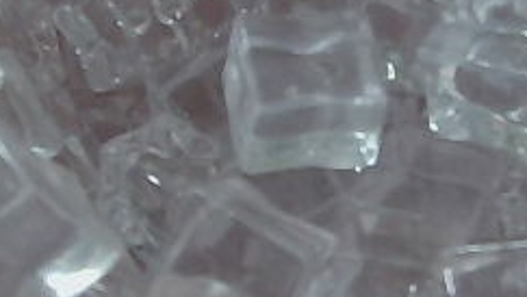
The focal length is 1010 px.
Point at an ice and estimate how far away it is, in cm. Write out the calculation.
Pixel: (302, 74)
Edge pixels: (226, 93), (384, 93)
Span in pixels = 384 - 226 = 158 px
True span ~ 2.7 cm
Distance from the camera = focal length * true span / span in pixels = 1010 * 2.7 / 158 = 17.3 cm
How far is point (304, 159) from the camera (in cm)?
16.9
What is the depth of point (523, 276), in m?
0.140
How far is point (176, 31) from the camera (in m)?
0.183
